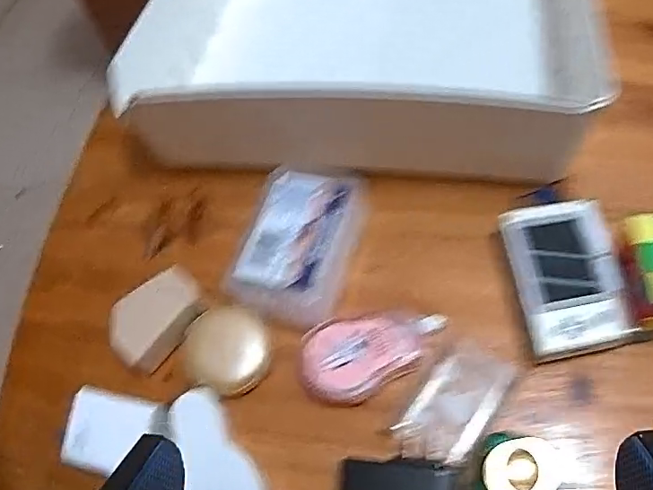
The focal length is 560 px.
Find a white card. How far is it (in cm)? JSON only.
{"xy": [107, 430], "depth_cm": 26.3}
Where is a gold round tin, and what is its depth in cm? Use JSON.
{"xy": [228, 351], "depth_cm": 29.3}
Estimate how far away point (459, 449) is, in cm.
28.1
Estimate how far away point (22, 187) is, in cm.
121.5
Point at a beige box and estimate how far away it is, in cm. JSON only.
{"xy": [152, 322], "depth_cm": 29.5}
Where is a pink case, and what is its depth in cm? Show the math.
Location: (362, 358)
Opposite edges: (300, 366), (425, 353)
Apparent span = sqrt((425 - 300)^2 + (366 - 353)^2) = 126 px
Real span ≈ 6.7 cm
Distance from the camera = focal length * real span / apparent span = 560 * 6.7 / 126 = 29.8 cm
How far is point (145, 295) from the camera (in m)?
0.30
